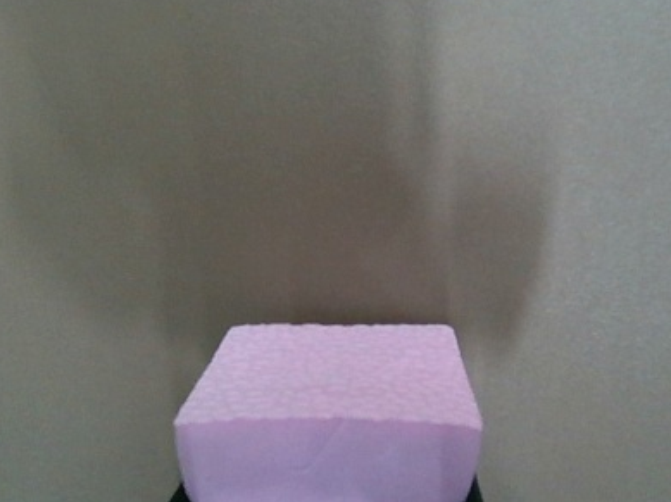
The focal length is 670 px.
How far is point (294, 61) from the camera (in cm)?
17.1
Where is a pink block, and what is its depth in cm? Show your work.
Pixel: (326, 439)
Endpoints: (190, 495), (464, 495)
Span in pixels = 464 - 190 = 274 px
Physical span: about 5.4 cm
Distance from the camera = focal length * physical span / span in pixels = 670 * 5.4 / 274 = 13.2 cm
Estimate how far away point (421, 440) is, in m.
0.123
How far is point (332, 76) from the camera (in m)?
0.171
